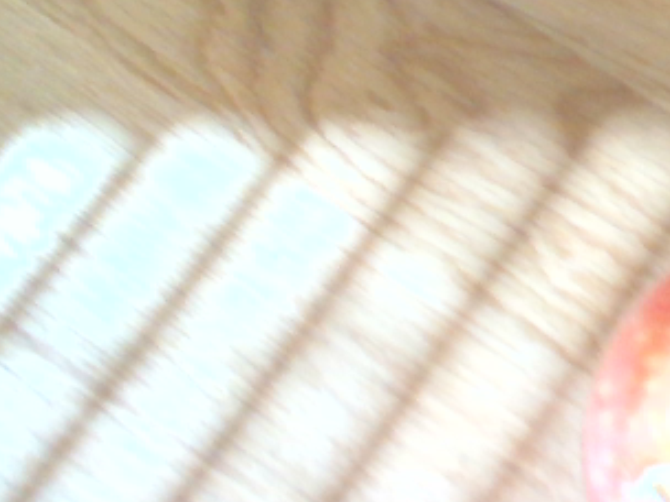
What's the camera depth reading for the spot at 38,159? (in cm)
approximately 26 centimetres

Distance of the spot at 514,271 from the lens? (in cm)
approximately 24 centimetres

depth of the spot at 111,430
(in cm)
approximately 24 centimetres

